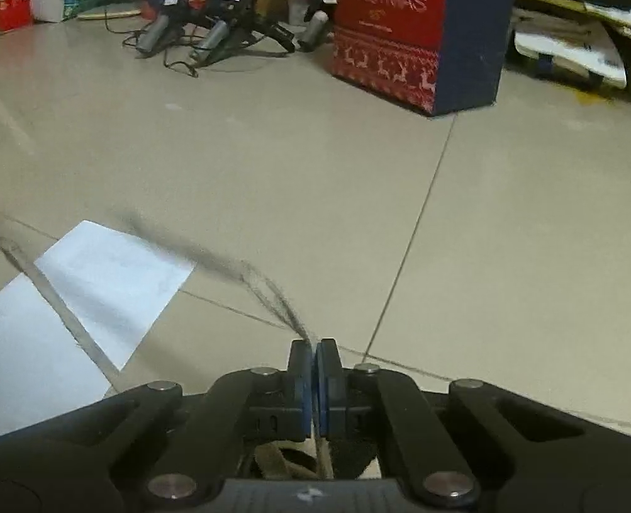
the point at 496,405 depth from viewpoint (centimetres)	8.5
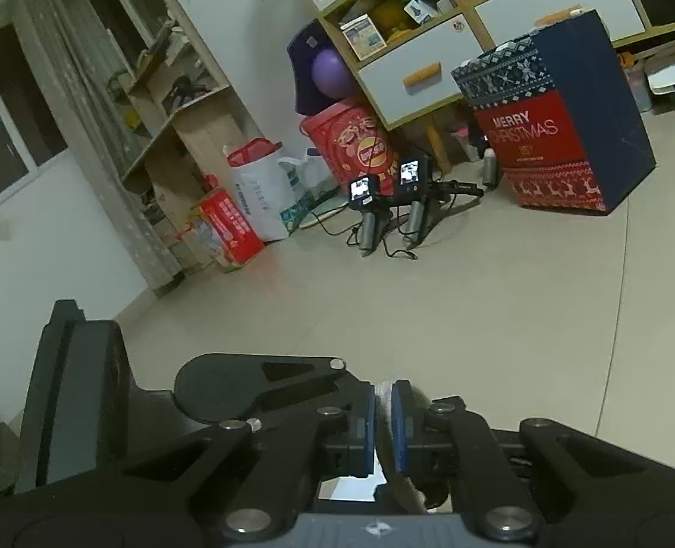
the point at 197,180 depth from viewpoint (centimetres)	241.3
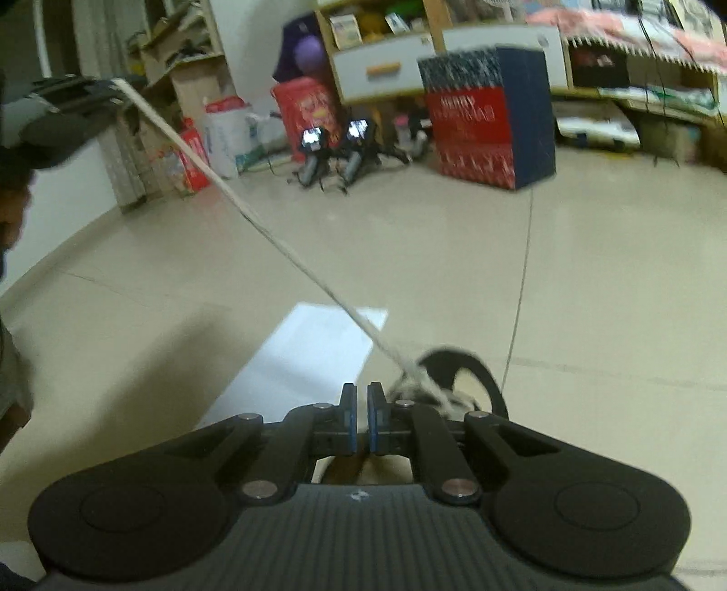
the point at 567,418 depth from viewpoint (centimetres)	22.4
